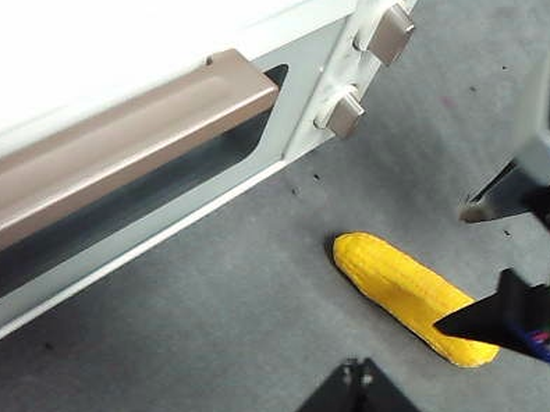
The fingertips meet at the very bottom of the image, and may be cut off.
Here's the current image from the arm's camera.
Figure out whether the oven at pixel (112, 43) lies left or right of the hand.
left
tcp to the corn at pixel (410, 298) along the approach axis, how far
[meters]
approx. 0.29 m
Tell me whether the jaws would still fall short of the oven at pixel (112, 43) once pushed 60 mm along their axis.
yes
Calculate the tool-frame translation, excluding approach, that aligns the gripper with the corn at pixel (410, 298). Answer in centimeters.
right 3 cm / down 11 cm
